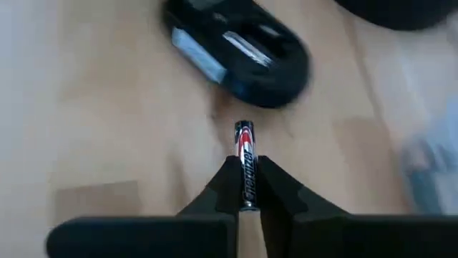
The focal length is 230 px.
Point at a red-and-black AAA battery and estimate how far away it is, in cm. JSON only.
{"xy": [243, 144], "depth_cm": 10.3}
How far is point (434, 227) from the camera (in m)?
0.034
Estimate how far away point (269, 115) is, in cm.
14.7
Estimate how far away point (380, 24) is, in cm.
20.0
